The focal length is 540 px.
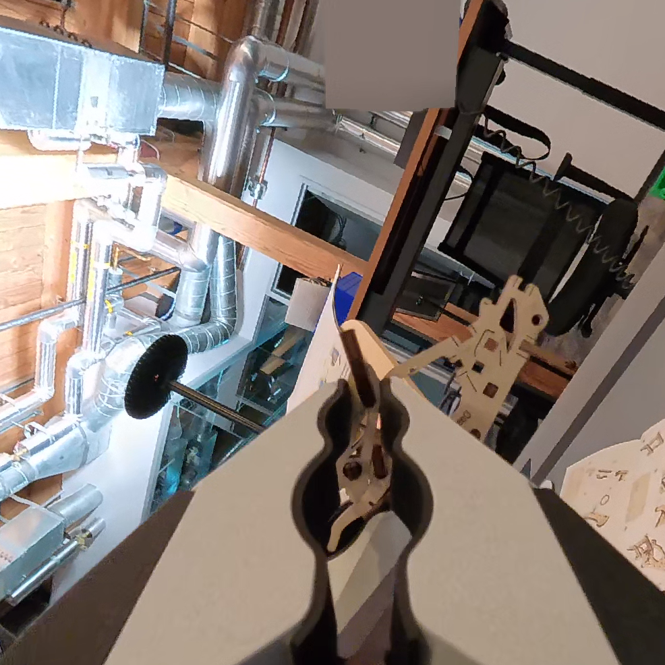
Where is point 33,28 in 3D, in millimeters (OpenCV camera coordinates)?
(-1054, -1018, 2276)

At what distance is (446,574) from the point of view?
7.2cm

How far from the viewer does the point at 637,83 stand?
161.92 inches

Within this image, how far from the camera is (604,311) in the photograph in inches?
140.90

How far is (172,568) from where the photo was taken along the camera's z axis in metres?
0.075

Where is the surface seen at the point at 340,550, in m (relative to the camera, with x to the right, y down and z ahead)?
(0.003, 0.076, 0.172)

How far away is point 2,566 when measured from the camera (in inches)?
137.13

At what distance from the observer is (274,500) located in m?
0.088

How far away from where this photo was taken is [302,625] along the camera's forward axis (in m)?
0.064

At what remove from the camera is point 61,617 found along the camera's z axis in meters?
0.067

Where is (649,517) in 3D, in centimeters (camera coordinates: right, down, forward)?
(22.8, 13.7, 35.7)

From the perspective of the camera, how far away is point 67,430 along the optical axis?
144.13 inches
